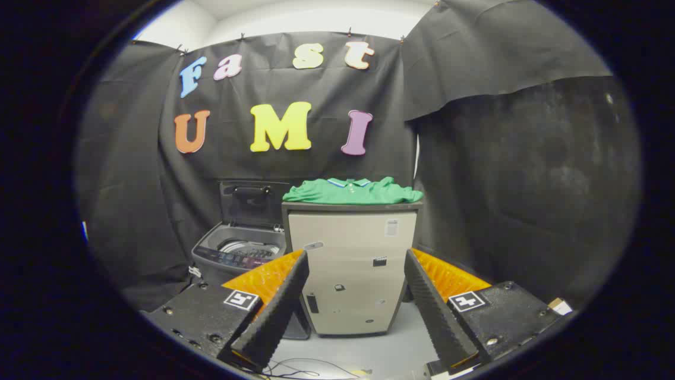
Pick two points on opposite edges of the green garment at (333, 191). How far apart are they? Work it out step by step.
Real span ~ 39.6 cm
Opposite edges: (286, 193), (412, 189)
Apparent span = sqrt((412 - 286)**2 + (193 - 189)**2) = 126 px
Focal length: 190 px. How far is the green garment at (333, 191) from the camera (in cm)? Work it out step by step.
Depth = focal length * real span / apparent span = 190 * 39.6 / 126 = 59.7 cm
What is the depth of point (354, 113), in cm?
105.4
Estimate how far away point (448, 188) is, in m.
0.831
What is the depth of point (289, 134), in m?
1.007
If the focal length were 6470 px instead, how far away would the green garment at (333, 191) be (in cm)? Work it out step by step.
Depth = focal length * real span / apparent span = 6470 * 39.6 / 126 = 2033.4 cm
